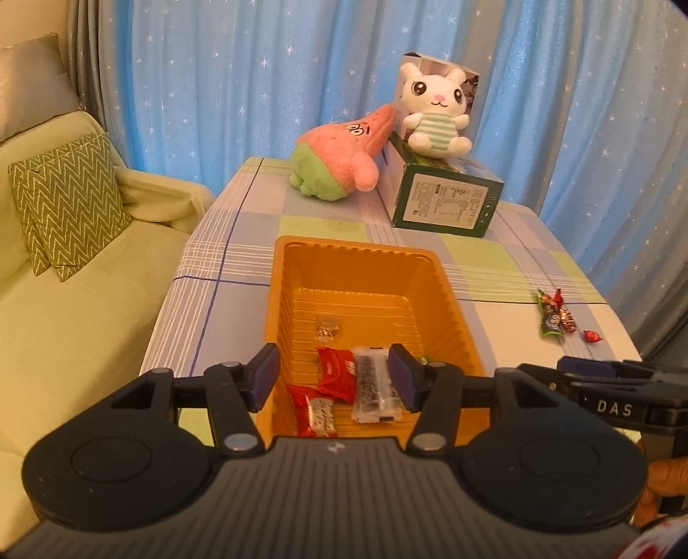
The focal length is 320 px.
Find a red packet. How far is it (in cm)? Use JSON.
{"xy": [338, 363], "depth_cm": 31.4}
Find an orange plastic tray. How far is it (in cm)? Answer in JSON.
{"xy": [388, 296], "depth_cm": 44.0}
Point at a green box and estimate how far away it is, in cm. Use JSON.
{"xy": [452, 197], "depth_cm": 54.5}
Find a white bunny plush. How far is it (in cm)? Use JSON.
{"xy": [433, 99], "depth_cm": 47.9}
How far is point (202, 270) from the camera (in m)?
0.420
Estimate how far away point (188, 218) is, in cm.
100.0
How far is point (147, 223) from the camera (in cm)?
101.6
